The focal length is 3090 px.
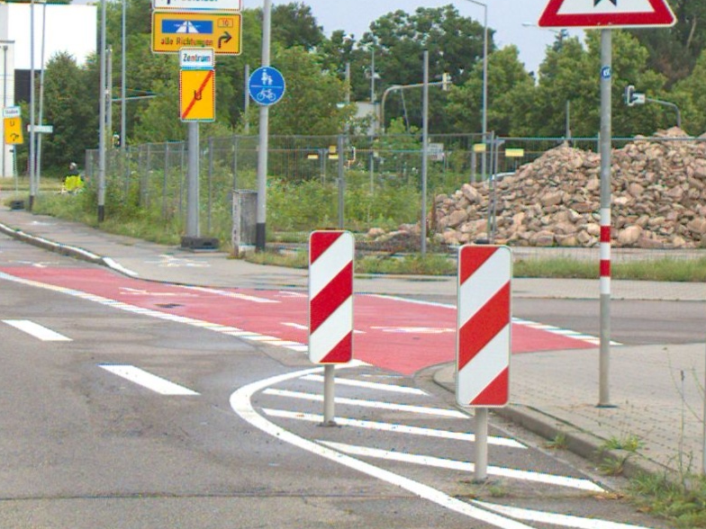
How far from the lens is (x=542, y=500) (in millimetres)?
14137

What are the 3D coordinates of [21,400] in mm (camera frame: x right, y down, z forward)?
(-2083, 852, 19316)

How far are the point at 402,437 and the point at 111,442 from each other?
165 centimetres

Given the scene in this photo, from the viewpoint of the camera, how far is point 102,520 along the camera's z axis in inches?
515

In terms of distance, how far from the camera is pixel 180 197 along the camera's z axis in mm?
66965

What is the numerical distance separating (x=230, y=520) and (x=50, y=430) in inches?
174

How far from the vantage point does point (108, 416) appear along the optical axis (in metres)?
18.3

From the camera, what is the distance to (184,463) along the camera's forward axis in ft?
51.2

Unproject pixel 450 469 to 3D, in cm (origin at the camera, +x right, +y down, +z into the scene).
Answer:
(49, 101, 1548)

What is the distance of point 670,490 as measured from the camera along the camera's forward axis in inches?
556

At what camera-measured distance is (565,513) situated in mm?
13987

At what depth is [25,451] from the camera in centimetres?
1611

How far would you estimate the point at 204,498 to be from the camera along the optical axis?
13862 mm

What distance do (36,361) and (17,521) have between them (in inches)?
392

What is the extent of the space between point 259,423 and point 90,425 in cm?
111

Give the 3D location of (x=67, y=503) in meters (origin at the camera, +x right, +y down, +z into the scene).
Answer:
(-1.28, 1.07, 13.82)
